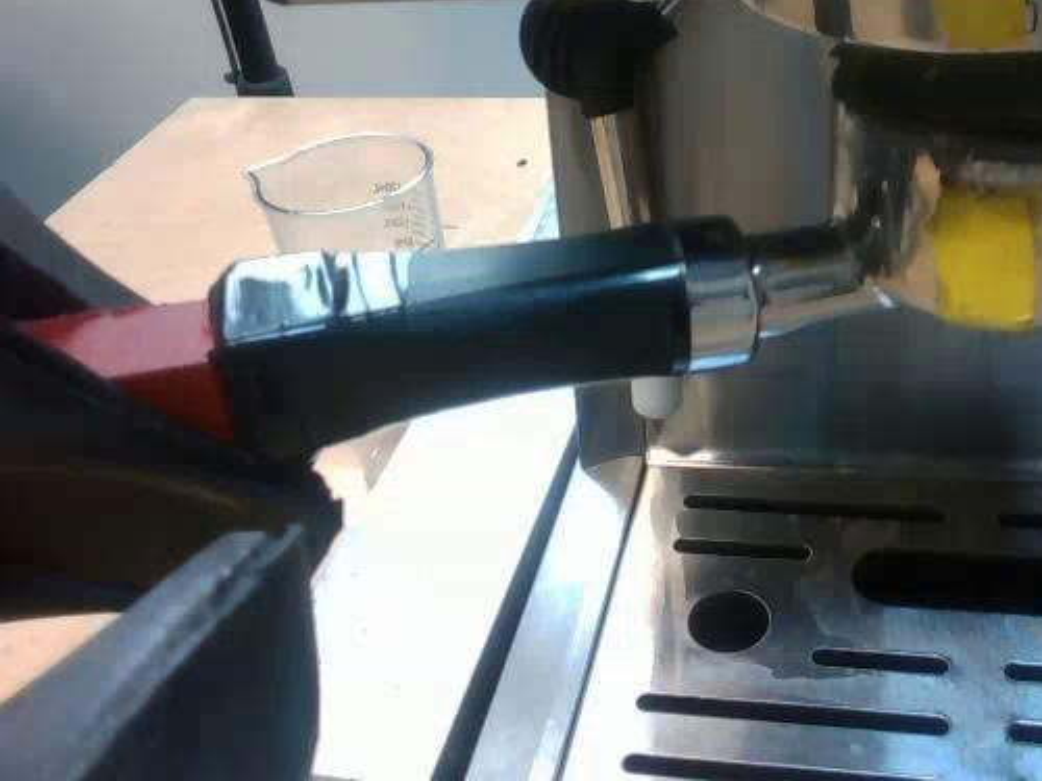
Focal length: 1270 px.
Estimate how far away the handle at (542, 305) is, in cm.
19.7
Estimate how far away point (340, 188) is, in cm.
41.2
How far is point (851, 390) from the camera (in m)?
0.33
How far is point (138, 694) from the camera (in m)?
0.08
